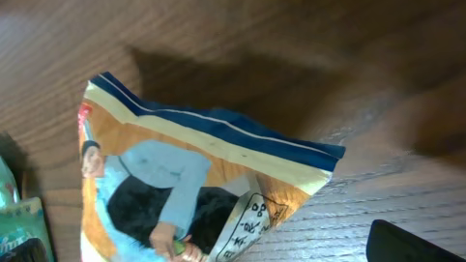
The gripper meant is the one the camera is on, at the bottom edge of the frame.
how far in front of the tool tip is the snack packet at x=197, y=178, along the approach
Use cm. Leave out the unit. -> 2.3
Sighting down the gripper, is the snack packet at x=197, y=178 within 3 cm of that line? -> yes
